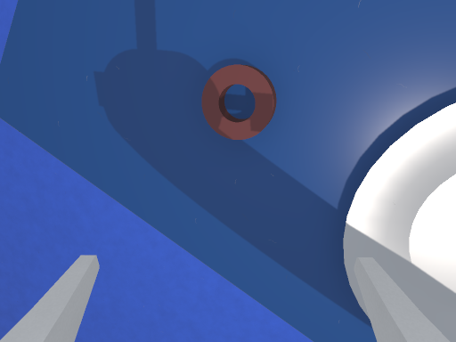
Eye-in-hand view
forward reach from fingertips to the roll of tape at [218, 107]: 7.0 inches
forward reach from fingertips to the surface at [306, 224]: 5.8 inches
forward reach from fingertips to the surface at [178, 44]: 8.6 inches
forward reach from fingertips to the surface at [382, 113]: 6.4 inches
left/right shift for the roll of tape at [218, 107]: 0.3 inches left
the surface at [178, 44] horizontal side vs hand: left
